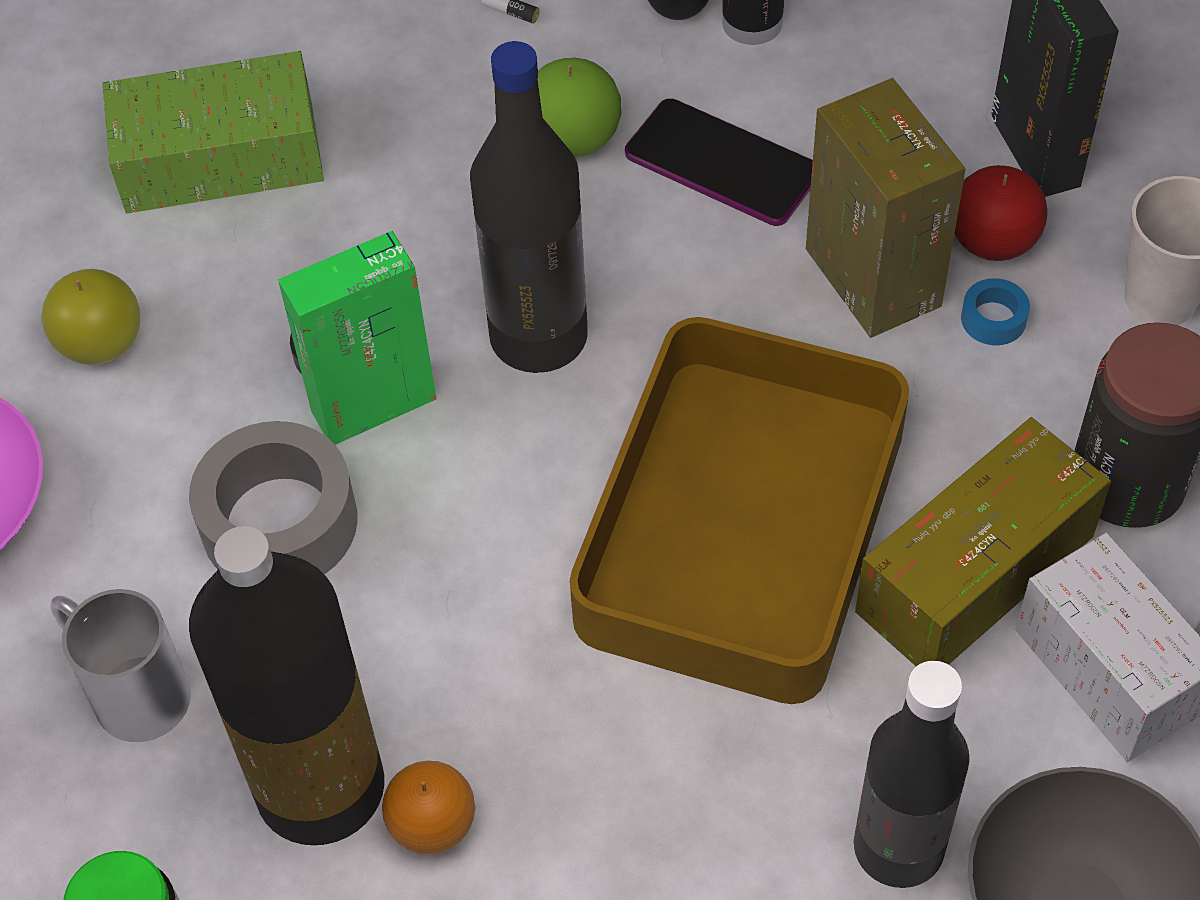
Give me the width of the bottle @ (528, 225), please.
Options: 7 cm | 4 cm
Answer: 7 cm
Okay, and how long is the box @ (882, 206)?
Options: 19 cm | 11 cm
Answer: 19 cm
